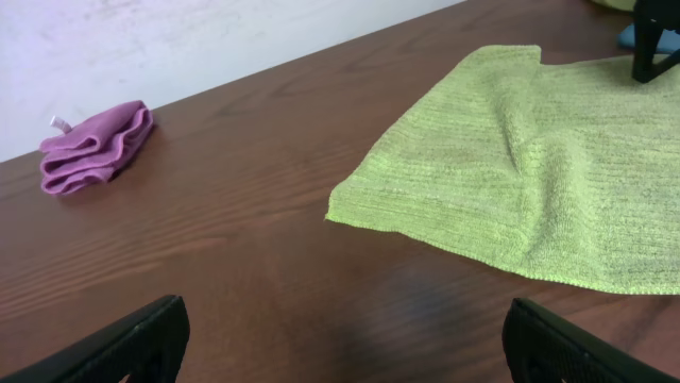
Prompt: How far do I shift left or right to line up with the green cloth at 521,173 in cm? Roughly is fine.
Response: right 16 cm

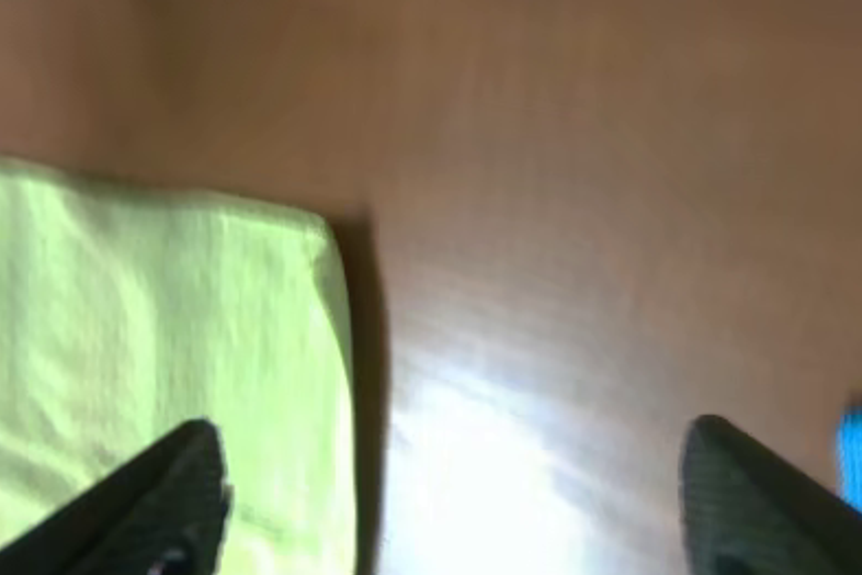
Prompt: How far do I shift left or right to line up with the green cloth at 154,314 in cm? Roughly is fine.
Response: left 15 cm

